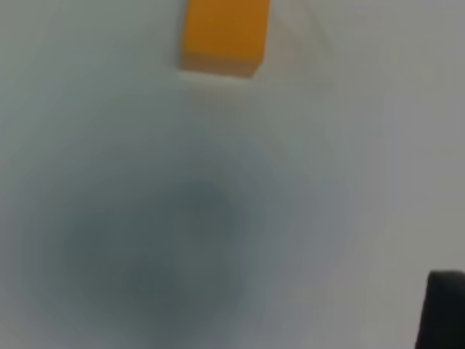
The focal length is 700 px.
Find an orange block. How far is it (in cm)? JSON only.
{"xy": [228, 9], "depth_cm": 34.2}
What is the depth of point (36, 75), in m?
0.387
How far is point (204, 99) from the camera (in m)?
0.379
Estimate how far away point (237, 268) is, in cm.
36.1
